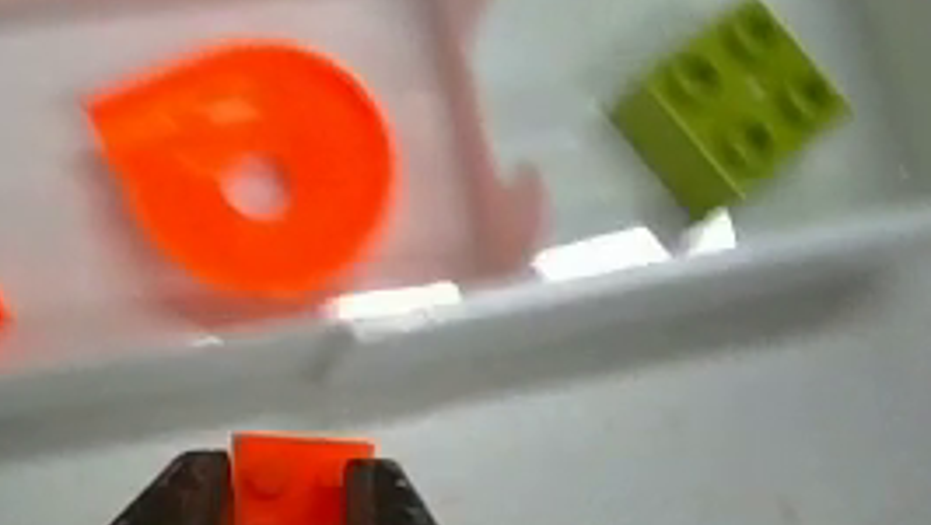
Operator: If a curtain were drawn across the photo starting from the right edge, would the yellow-green brick at column 740, row 99 be hidden before the centre is?
Robot: yes
Operator: If you stood beside the camera facing the same way as the lens, which side is the yellow-green brick at column 740, row 99 on, left or right?
Robot: right
